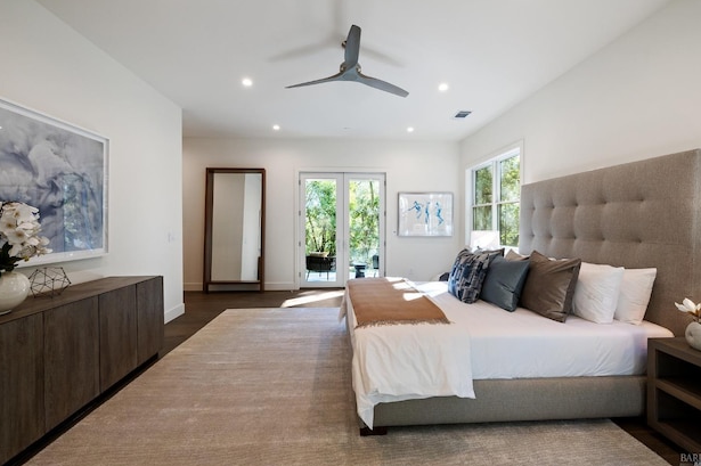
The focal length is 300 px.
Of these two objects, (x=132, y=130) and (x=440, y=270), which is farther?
(x=440, y=270)

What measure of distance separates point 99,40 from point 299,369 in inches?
130

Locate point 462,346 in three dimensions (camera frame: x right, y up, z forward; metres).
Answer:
(0.65, -0.66, 1.71)

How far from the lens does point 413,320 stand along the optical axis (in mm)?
1835

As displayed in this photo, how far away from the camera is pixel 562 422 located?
183 cm

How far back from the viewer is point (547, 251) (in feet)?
9.63

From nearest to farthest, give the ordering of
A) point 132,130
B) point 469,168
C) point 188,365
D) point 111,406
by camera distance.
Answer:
point 111,406, point 188,365, point 132,130, point 469,168

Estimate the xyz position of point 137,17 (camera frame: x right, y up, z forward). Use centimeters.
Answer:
(-162, 164, 227)

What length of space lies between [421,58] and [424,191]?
3.06m

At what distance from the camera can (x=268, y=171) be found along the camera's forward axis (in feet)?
18.1

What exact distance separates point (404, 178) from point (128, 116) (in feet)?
13.6

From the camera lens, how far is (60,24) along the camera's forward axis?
2334mm

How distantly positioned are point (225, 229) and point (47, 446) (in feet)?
13.0

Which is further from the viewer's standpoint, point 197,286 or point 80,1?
point 197,286

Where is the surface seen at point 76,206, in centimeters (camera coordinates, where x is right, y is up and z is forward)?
(-222, 21, 243)

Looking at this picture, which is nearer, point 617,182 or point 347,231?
point 617,182

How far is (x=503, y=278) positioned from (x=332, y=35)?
8.03ft

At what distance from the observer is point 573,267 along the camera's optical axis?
2126 mm

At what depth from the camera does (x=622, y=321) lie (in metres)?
2.00

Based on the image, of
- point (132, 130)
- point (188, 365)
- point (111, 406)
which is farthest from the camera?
point (132, 130)

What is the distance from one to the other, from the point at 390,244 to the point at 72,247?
14.4 feet

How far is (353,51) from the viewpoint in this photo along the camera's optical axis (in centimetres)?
231

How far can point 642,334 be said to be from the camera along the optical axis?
182cm
